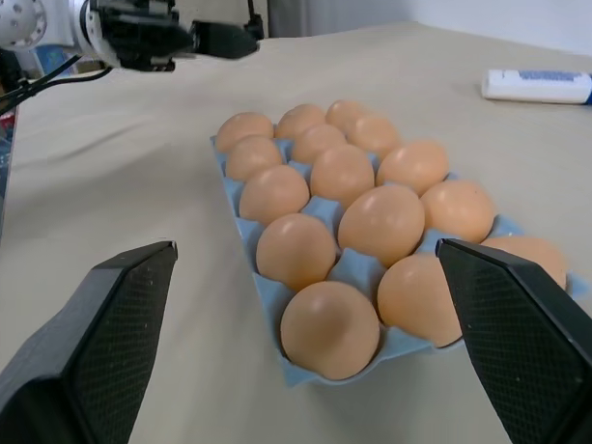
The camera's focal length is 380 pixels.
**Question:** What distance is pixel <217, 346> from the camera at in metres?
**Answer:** Roughly 0.185 m.

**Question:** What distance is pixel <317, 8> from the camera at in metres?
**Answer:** Roughly 1.167 m.

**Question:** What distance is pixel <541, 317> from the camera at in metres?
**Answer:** Roughly 0.064 m.

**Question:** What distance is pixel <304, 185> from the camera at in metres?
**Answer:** Roughly 0.225 m.

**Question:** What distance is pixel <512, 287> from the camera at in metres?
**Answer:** Roughly 0.072 m.

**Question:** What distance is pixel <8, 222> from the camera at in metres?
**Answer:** Roughly 0.276 m.

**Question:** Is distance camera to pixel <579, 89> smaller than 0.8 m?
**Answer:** Yes.

